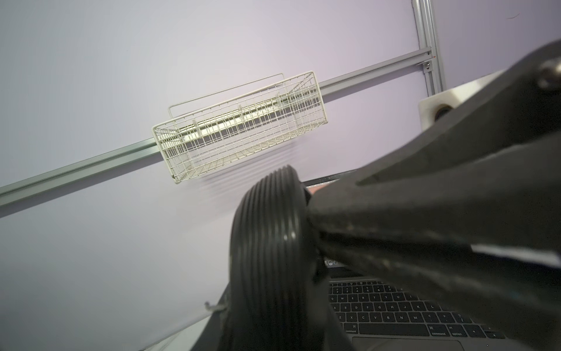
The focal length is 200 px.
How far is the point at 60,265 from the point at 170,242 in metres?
0.22

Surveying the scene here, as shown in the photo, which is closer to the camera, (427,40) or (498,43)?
(498,43)

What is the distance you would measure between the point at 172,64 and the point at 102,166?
0.785ft

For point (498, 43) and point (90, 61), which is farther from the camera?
point (498, 43)

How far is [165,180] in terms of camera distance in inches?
17.42

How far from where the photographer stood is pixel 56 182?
37.6 centimetres

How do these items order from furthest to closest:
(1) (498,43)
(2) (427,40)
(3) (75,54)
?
(2) (427,40), (1) (498,43), (3) (75,54)

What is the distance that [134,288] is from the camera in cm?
45.1

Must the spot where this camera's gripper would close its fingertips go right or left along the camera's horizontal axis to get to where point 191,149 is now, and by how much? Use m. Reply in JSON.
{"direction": "left", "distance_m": 0.183}

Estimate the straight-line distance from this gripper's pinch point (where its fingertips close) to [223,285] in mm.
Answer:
473

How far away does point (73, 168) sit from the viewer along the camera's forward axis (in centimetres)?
37.6

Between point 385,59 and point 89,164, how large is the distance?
724mm

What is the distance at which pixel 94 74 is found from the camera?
1.273 feet

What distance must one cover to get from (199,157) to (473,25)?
68.8cm

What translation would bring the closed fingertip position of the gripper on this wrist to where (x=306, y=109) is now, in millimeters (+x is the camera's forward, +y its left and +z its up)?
(370, -71, 190)

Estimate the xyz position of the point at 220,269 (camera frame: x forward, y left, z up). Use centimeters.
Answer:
(49.1, 13.8, -22.4)

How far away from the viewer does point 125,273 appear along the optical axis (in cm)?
44.4

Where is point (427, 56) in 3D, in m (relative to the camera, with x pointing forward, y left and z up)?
(0.531, -0.408, 0.295)

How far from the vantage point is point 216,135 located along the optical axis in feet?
1.44

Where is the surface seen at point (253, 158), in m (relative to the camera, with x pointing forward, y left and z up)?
(0.483, 0.055, 0.032)

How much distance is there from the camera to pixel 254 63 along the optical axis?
1.465 ft

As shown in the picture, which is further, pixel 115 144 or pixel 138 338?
pixel 138 338

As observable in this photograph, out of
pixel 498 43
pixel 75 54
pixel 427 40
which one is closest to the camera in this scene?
pixel 75 54

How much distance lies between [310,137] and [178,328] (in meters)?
0.54

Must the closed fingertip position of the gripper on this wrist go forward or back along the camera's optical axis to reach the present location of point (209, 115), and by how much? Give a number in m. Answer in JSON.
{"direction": "forward", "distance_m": 0.333}

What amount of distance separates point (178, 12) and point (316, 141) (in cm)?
39.7

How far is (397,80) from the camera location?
0.55m
